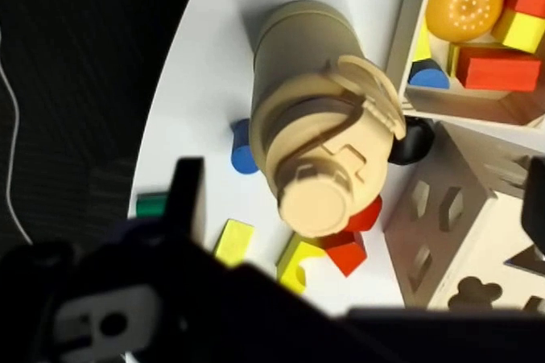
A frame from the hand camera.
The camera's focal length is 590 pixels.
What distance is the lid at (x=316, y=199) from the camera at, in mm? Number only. 310
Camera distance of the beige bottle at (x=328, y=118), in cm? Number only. 32.4
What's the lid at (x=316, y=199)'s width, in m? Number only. 0.040
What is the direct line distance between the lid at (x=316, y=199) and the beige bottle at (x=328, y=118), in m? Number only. 0.045
